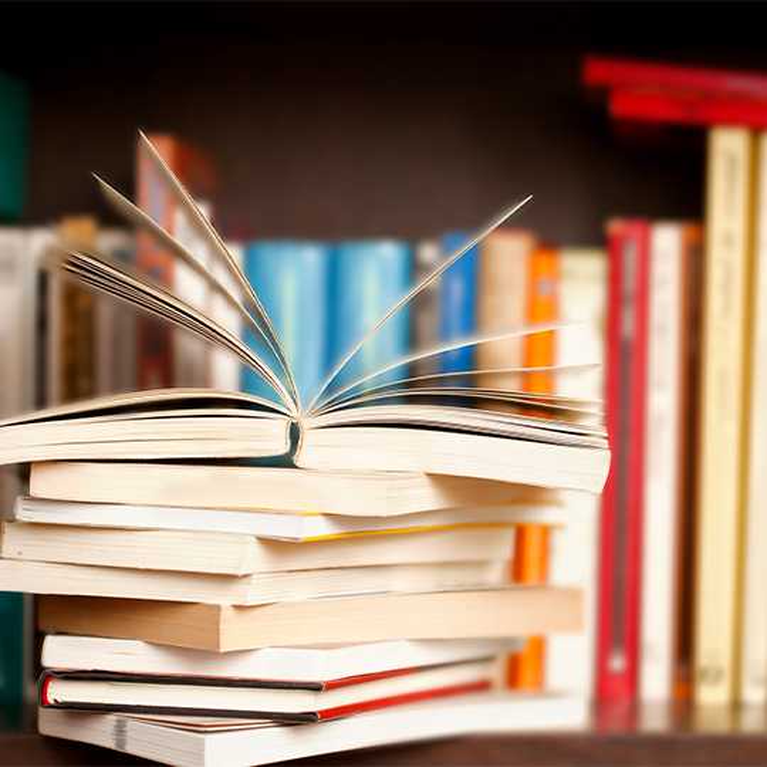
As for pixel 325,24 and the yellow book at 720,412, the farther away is pixel 325,24.
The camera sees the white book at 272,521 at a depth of 475 mm.
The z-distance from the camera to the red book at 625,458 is 600 mm.
